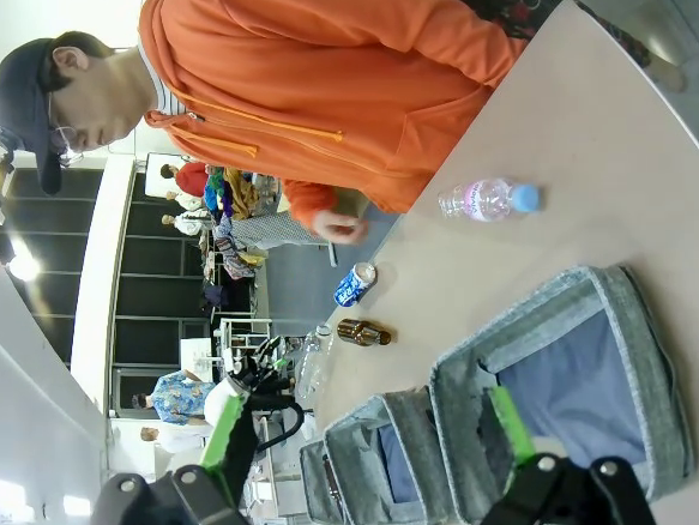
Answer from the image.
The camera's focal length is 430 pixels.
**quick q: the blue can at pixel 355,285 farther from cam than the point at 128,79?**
Yep.

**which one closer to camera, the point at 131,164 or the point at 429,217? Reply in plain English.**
The point at 429,217, it seems.

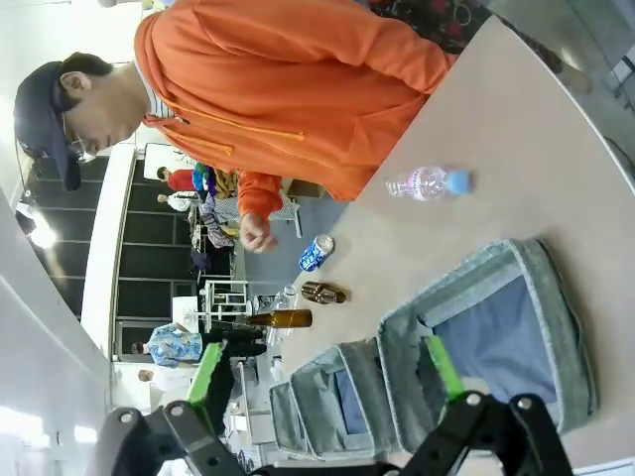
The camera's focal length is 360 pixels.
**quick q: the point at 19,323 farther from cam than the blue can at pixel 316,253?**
Yep.

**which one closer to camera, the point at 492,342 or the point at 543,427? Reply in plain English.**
The point at 543,427, it seems.

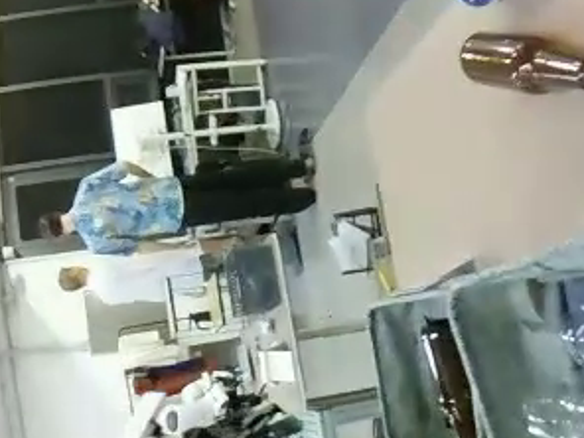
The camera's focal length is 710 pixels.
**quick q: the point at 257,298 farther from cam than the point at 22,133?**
Nope.

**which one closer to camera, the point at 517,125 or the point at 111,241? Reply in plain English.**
The point at 517,125, it seems.

